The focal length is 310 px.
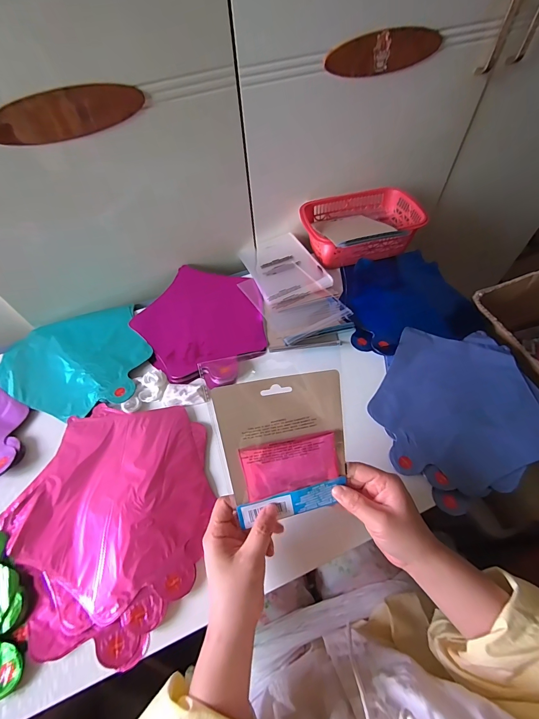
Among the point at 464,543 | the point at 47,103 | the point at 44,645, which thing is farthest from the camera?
the point at 464,543

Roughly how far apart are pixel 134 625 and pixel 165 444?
190 mm

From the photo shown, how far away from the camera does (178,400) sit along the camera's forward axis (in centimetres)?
46.2

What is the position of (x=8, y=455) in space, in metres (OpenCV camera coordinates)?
(-0.359, 0.132, 0.433)

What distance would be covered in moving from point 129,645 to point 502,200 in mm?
1544

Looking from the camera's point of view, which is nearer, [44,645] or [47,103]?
[44,645]

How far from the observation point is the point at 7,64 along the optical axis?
85.3cm

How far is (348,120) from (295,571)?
2.569 feet

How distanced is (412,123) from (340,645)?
0.898 m

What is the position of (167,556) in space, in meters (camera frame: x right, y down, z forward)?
(-0.116, 0.223, 0.356)

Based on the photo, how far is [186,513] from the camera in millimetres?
382

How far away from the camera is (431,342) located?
0.498 metres

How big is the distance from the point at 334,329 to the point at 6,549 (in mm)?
517

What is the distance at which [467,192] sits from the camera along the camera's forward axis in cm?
119.7

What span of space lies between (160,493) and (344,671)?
11.49 inches

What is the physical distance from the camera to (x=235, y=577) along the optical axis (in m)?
0.276

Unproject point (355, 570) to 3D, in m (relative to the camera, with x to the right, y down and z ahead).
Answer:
(0.127, 0.311, 0.464)

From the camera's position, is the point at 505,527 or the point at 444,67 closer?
the point at 444,67

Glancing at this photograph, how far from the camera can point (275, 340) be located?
0.512m

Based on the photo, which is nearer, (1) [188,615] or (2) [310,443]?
(2) [310,443]

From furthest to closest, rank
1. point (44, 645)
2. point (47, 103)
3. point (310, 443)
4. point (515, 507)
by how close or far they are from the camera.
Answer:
1. point (515, 507)
2. point (47, 103)
3. point (44, 645)
4. point (310, 443)

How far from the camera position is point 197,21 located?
3.249 feet

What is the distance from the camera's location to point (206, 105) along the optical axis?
591 millimetres
